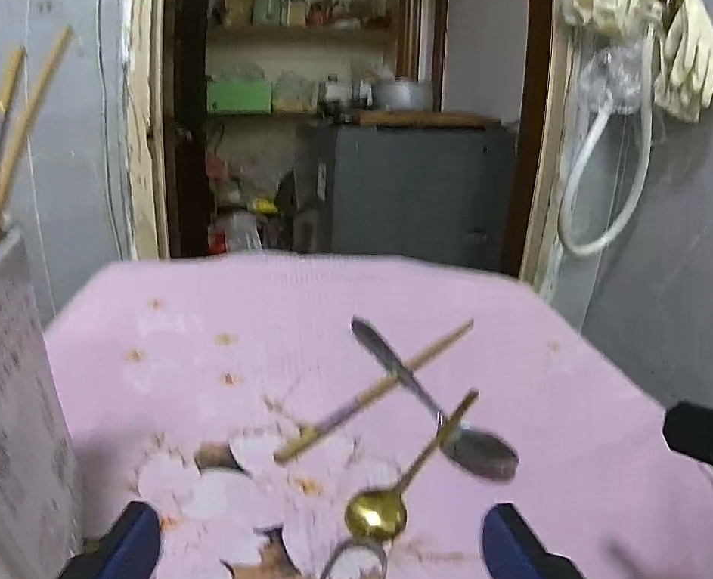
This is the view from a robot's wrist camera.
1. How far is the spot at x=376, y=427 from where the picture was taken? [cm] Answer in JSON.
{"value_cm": 25.6}
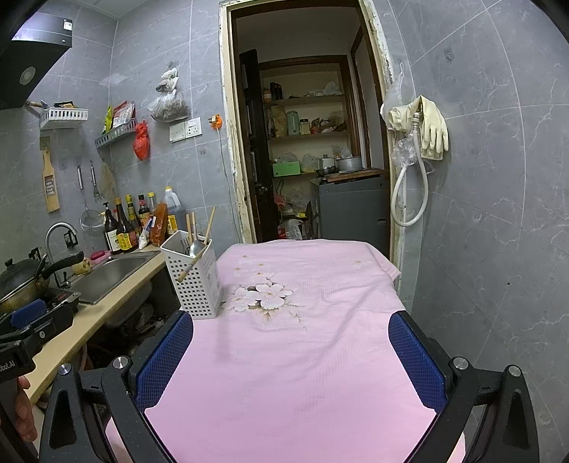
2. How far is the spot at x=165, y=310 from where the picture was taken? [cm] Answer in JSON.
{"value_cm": 106.2}
